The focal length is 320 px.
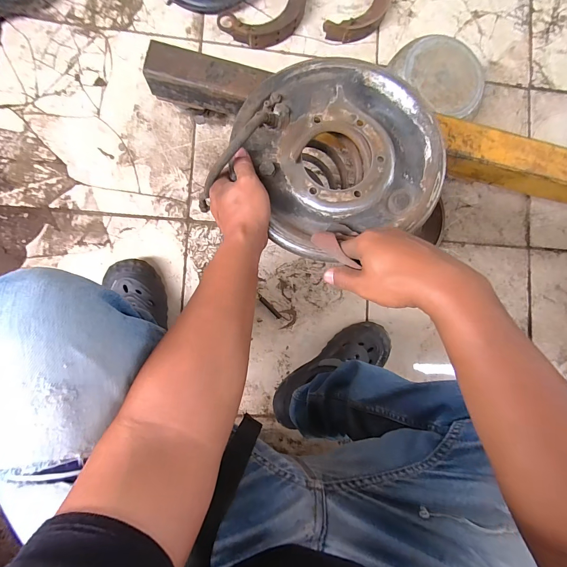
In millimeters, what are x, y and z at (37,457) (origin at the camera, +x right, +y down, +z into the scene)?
(-158, 111, 202)

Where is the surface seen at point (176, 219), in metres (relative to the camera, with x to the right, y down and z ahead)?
(-0.227, -0.136, 0.672)

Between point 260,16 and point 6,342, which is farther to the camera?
point 260,16

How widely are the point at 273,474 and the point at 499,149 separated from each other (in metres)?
0.649

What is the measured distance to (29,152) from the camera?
0.643m

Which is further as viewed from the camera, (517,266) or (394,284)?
(517,266)

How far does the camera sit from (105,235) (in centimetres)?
65.2

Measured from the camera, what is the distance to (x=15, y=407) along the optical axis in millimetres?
196

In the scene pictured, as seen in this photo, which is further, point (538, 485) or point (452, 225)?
point (452, 225)

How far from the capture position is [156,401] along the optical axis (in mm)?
223

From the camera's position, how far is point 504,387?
0.223m

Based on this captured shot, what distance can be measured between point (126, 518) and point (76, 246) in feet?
2.020

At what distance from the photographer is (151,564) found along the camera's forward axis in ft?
0.559

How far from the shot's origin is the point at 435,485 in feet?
1.095

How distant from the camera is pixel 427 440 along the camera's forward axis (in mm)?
383

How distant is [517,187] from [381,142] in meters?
0.393

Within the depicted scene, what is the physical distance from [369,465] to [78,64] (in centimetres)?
90.3

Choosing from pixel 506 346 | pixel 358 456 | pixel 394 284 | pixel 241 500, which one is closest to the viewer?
pixel 506 346

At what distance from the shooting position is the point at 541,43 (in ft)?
2.544

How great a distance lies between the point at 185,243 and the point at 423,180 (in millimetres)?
474

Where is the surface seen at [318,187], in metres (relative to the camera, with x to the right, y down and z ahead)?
(0.045, -0.123, 0.404)

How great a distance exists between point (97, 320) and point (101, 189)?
0.541 metres

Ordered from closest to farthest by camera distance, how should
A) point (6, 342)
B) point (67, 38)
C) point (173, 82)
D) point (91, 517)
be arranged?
1. point (91, 517)
2. point (6, 342)
3. point (173, 82)
4. point (67, 38)
